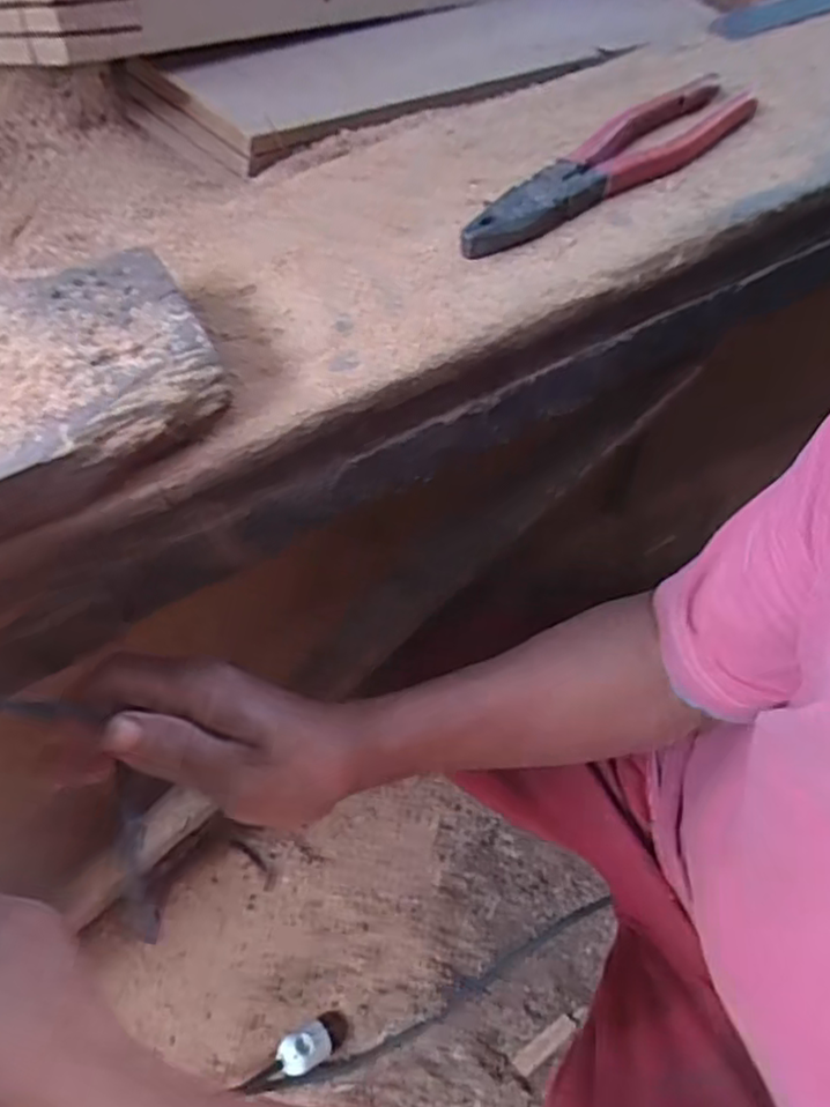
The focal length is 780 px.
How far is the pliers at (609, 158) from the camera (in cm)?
40.7
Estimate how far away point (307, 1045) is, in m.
0.732
